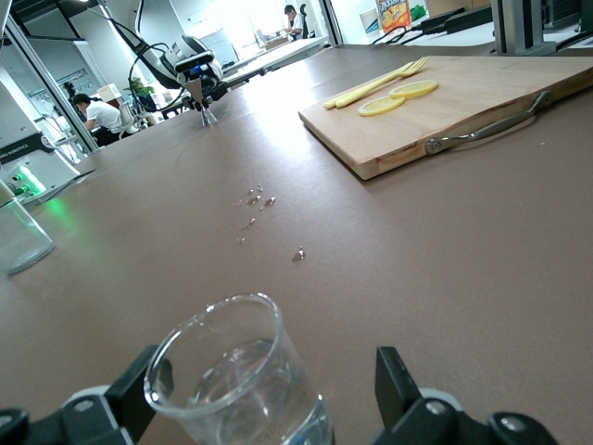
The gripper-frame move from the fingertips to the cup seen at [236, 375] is 16 millimetres left, 3 millimetres down and 12 millimetres back.
